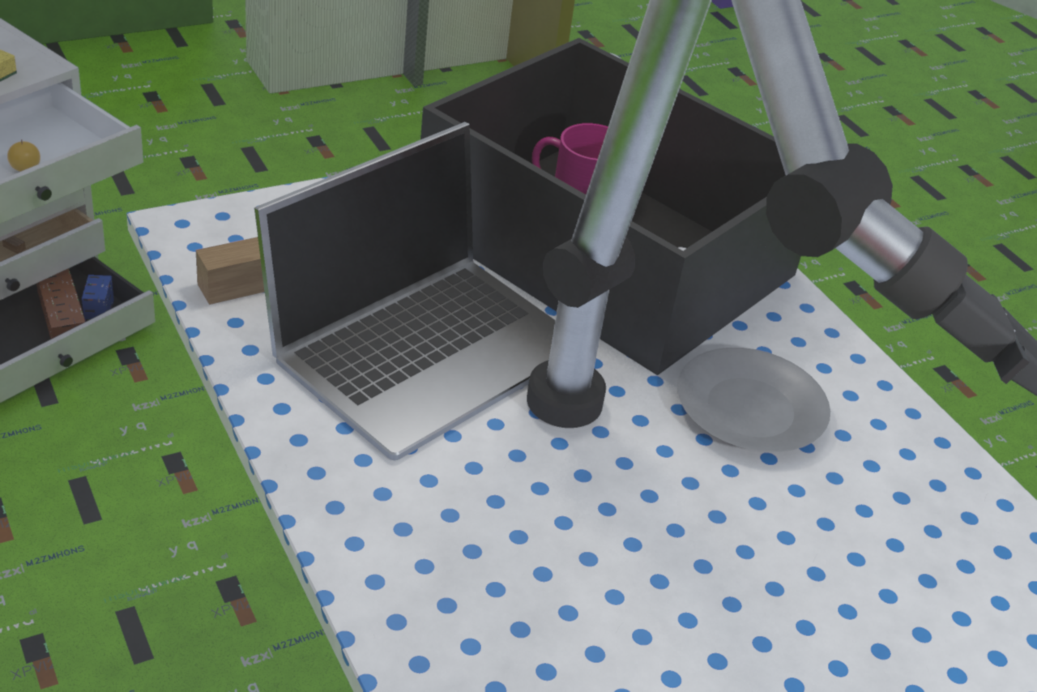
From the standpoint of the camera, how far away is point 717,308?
5.331 feet

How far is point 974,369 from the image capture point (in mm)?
3200

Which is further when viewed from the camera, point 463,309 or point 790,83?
point 463,309

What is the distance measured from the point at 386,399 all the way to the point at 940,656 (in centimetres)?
62.4

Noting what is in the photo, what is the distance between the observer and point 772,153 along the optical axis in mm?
1704

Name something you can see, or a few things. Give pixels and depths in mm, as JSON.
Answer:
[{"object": "plate", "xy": [753, 399], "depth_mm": 1568}]

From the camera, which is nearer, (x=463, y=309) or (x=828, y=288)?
(x=463, y=309)

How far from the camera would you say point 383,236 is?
1569 millimetres

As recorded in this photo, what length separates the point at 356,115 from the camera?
376.1 cm

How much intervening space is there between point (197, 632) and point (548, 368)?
3.843 feet

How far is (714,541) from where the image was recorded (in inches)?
55.00

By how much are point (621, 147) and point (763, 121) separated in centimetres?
282.5

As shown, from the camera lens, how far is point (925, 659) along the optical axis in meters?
1.31

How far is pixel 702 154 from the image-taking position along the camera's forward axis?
1.78 meters

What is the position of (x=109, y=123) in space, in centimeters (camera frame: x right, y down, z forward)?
(-81.1, -44.1, 271.1)

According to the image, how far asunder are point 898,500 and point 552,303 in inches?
18.32

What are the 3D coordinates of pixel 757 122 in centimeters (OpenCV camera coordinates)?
(69.7, -65.0, 397.9)

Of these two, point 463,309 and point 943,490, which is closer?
point 943,490
